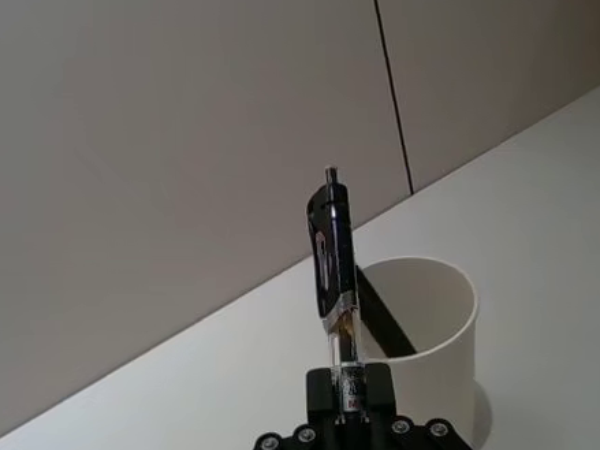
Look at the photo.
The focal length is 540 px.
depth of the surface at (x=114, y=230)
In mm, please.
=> Roughly 454 mm from the viewpoint.
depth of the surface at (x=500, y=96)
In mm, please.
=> Roughly 635 mm from the viewpoint.
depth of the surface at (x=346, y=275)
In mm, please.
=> Roughly 183 mm from the viewpoint.
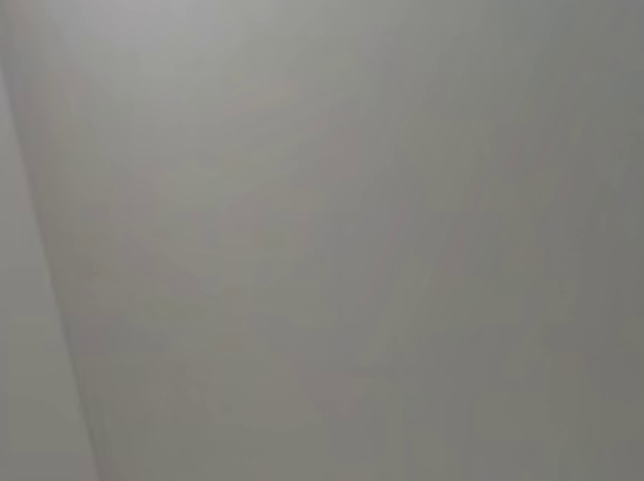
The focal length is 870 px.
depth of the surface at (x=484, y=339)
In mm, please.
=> Roughly 477 mm from the viewpoint.
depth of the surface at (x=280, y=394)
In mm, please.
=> Roughly 645 mm from the viewpoint.
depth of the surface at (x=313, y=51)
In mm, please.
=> Roughly 563 mm from the viewpoint.
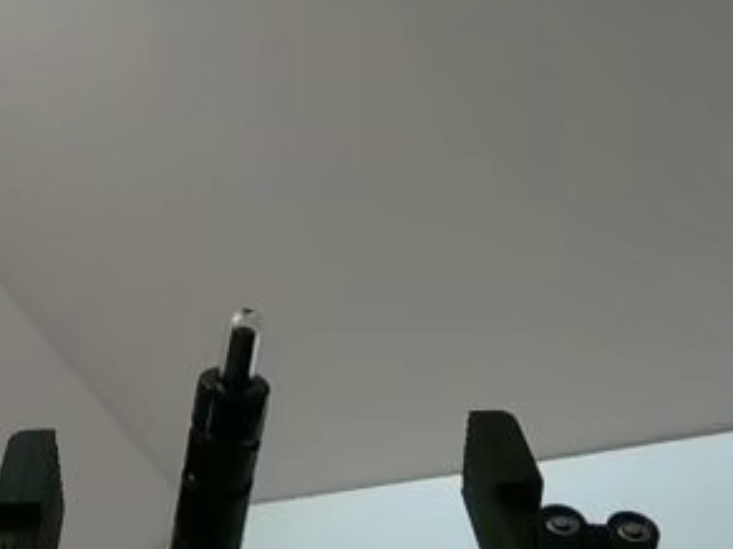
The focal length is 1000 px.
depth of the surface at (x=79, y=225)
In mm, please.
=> Roughly 795 mm from the viewpoint.
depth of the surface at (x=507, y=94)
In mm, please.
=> Roughly 479 mm from the viewpoint.
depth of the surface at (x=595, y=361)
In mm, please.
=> Roughly 567 mm from the viewpoint.
